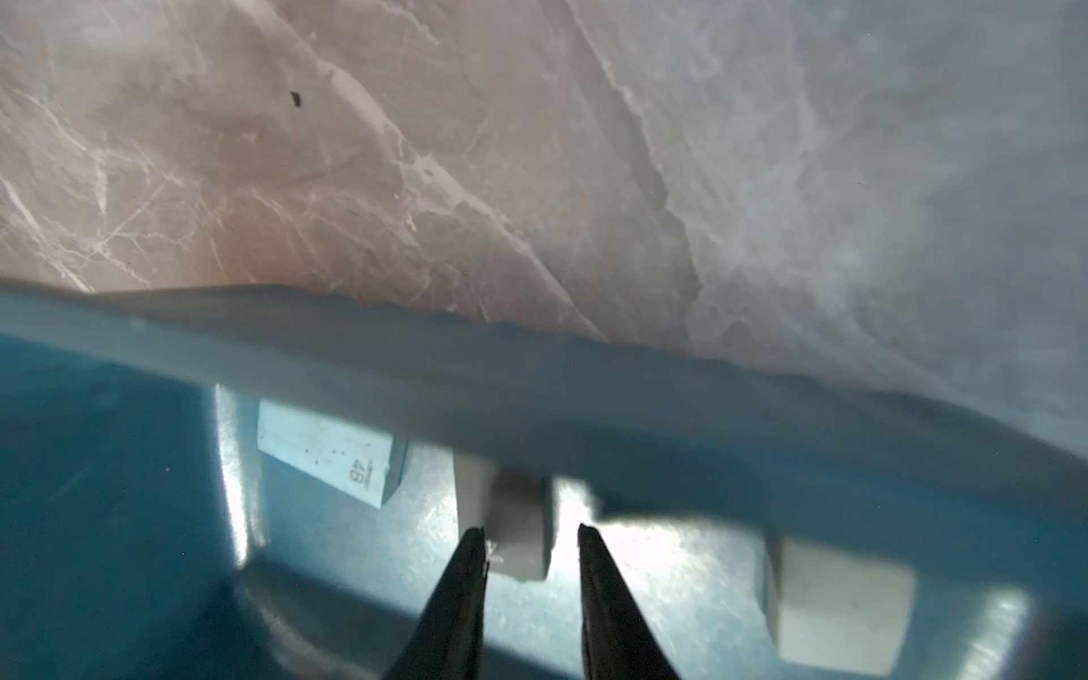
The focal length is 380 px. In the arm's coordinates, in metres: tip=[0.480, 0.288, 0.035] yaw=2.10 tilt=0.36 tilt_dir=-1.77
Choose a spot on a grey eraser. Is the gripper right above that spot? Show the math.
Grey eraser: at (517, 523)
Where the gripper would land: (536, 544)
Offset right in the picture ≈ -0.004 m
Offset up in the picture ≈ 0.005 m
Picture right, in the arm's axes = (cos(yaw), sin(yaw)) = (cos(2.10), sin(2.10)) = (-0.505, 0.863)
Picture up, in the arm's axes = (-sin(yaw), cos(yaw)) = (-0.863, -0.505)
Move = offset right * picture right + offset up * picture up = -0.004 * (-0.505, 0.863) + 0.005 * (-0.863, -0.505) = (-0.002, -0.006) m
Goal = tip + move = (0.480, 0.288) + (-0.002, -0.006) = (0.478, 0.282) m
Length of the move = sqrt((-0.002)^2 + (-0.006)^2) = 0.006 m
Lined up (within 0.02 m)? 0.006 < 0.02, so yes
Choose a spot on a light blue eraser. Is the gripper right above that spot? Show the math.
Light blue eraser: at (330, 454)
Where the gripper would land: (536, 544)
Offset right in the picture ≈ -0.061 m
Offset up in the picture ≈ 0.013 m
Picture right, in the arm's axes = (cos(yaw), sin(yaw)) = (cos(2.10), sin(2.10)) = (-0.505, 0.863)
Picture up, in the arm's axes = (-sin(yaw), cos(yaw)) = (-0.863, -0.505)
Move = offset right * picture right + offset up * picture up = -0.061 * (-0.505, 0.863) + 0.013 * (-0.863, -0.505) = (0.020, -0.059) m
Goal = tip + move = (0.480, 0.288) + (0.020, -0.059) = (0.500, 0.229) m
Length of the move = sqrt(0.020^2 + (-0.059)^2) = 0.062 m
Lined up (within 0.02 m)? 0.062 >= 0.02, so no
